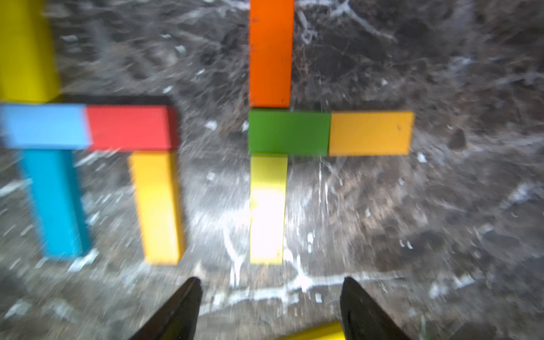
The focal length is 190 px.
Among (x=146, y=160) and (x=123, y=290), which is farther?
(x=123, y=290)

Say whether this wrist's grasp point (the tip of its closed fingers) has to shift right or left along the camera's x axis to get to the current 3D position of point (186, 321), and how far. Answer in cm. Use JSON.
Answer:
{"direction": "left", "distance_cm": 3.5}

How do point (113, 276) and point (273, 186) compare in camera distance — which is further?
point (113, 276)

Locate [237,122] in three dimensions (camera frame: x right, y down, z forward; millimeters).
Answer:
(-26, -38, 155)

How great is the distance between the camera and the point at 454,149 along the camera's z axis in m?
0.159

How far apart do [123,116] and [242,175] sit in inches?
3.79

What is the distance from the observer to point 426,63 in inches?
5.65

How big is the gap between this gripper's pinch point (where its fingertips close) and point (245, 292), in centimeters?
11.9

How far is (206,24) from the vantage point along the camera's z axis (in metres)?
0.138

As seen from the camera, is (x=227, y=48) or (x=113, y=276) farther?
(x=113, y=276)

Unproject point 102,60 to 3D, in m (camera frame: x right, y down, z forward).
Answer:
(-0.126, -0.079, 0.143)

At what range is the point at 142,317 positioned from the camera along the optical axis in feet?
0.667

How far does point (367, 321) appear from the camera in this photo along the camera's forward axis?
0.068 m

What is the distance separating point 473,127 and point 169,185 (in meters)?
0.251

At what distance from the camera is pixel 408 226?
17.6 centimetres

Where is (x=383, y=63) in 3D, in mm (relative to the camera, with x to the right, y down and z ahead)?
(86, -77, 144)

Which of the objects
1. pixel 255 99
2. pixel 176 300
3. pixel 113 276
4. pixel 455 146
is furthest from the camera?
pixel 113 276

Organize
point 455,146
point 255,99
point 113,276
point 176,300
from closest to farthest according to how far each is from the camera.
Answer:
point 176,300, point 255,99, point 455,146, point 113,276

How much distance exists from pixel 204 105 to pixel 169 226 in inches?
3.87

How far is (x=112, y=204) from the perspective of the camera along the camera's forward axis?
173 millimetres

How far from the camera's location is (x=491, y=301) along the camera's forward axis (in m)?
0.197

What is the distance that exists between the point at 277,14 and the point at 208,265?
0.664 ft

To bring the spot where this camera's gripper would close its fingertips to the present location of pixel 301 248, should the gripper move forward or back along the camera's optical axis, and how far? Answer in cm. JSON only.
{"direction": "forward", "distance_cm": 8.7}

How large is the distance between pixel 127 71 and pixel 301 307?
0.253m

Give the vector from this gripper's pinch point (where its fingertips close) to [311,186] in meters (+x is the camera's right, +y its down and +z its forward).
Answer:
(0.036, -0.040, 0.073)

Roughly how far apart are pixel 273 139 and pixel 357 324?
11.0 centimetres

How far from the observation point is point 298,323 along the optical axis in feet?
0.667
